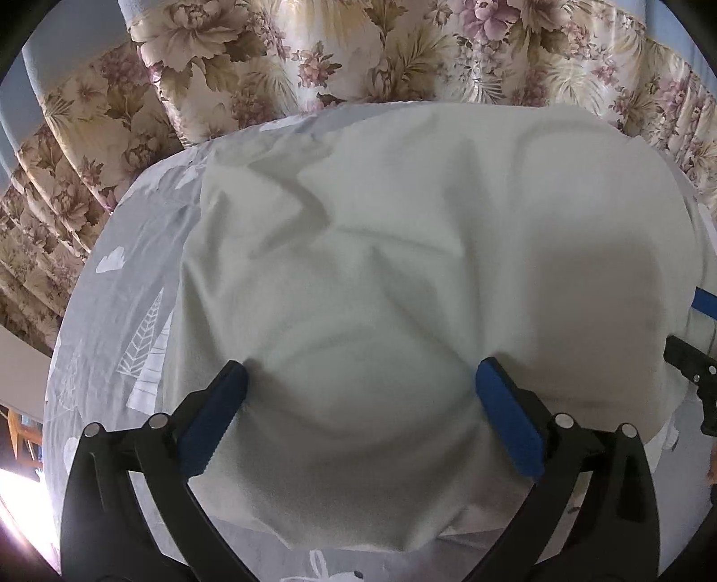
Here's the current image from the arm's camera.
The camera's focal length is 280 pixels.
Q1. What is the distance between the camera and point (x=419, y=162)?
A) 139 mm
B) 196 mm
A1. A

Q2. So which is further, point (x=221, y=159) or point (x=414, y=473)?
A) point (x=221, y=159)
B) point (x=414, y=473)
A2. A

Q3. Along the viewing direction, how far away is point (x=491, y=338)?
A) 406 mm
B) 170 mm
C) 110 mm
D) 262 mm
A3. C

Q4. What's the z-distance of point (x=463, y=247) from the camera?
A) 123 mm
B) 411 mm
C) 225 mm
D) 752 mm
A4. A

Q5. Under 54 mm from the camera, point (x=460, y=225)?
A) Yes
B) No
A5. B

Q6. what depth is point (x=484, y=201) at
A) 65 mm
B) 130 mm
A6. B

